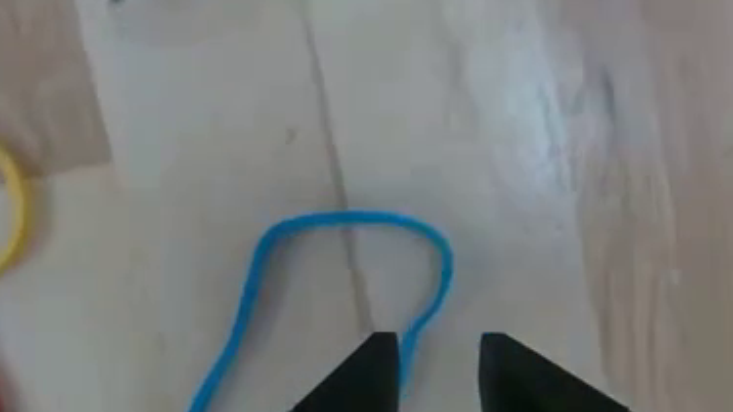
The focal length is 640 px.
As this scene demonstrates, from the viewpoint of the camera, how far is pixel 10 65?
0.126m

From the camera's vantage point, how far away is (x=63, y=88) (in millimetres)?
126

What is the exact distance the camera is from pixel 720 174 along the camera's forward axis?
4.81 inches

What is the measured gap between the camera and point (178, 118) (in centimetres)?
12.5

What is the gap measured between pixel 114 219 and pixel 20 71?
34mm

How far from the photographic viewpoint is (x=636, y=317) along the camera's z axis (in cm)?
12.3

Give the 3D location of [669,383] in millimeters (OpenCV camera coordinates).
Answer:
(61, 36, 123)

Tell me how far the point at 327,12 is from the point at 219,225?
0.046 metres

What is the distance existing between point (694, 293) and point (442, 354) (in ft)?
0.168

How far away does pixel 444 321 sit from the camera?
12.5 centimetres

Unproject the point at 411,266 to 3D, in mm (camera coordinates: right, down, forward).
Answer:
(9, 12, 125)

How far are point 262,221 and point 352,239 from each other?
18 millimetres

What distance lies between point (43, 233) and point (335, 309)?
0.060m

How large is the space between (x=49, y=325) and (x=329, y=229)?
0.196 ft

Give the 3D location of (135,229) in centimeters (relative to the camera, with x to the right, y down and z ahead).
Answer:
(-4.6, 0.5, 12.6)

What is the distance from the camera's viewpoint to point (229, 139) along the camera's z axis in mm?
125

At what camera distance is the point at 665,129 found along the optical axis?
0.122m

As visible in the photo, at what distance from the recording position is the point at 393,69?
12.4cm
